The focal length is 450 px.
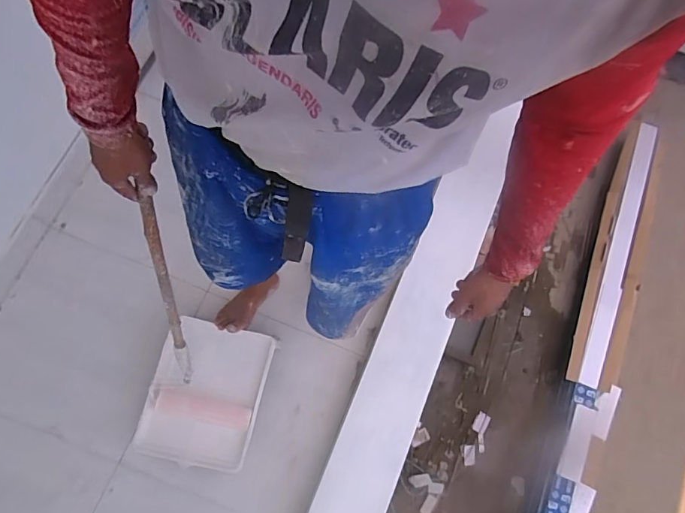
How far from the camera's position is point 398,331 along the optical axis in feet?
3.970

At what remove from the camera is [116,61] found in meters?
0.491

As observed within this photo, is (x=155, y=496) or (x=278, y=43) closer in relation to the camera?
(x=278, y=43)

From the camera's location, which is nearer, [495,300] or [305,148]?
[305,148]

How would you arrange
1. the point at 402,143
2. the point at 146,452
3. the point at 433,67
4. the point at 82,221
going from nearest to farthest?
1. the point at 433,67
2. the point at 402,143
3. the point at 146,452
4. the point at 82,221

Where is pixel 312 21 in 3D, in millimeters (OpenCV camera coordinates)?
(-14, -118, 239)

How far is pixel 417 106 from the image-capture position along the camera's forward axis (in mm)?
258

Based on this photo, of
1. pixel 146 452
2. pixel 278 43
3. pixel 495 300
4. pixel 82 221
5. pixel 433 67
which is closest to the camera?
pixel 433 67

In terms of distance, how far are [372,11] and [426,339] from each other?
3.530 ft

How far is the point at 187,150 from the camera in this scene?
0.574 m

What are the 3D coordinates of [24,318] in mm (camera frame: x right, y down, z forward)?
(-874, 174, 1289)

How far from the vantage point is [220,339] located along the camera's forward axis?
1197 millimetres

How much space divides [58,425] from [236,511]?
21.86 inches

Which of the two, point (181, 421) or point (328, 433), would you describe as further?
point (328, 433)

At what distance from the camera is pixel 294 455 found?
3.877 feet

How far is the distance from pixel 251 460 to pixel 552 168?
1.011 m

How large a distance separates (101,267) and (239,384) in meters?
0.586

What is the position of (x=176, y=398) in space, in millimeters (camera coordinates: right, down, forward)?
(-414, 360, 1139)

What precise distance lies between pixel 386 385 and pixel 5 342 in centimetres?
103.4

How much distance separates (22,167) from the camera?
122.8 cm

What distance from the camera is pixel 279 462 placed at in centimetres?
115.5

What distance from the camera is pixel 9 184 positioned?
1211mm

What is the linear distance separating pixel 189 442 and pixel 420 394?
596 mm
